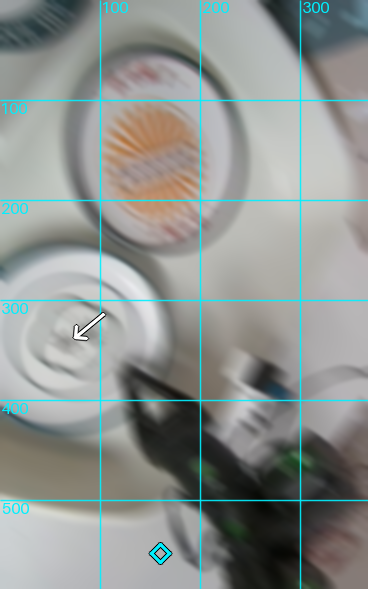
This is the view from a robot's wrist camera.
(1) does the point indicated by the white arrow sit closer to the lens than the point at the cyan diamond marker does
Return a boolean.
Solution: True
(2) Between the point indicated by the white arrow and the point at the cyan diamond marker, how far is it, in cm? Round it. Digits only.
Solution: 34
